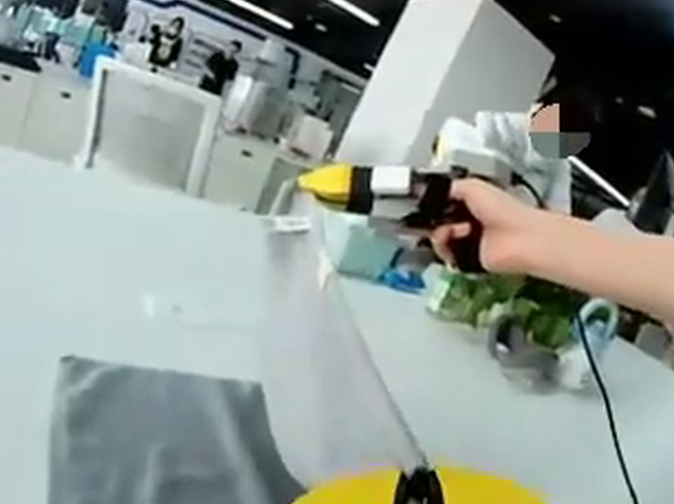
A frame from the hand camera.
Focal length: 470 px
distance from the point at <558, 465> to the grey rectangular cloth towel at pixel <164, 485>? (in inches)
20.0 inches

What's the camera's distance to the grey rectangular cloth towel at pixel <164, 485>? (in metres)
0.306 metres

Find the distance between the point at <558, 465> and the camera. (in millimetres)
541 millimetres

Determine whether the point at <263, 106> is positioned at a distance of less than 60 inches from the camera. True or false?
false

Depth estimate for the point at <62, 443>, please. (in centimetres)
29.8 centimetres

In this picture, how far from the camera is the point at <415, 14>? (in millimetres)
3841 millimetres

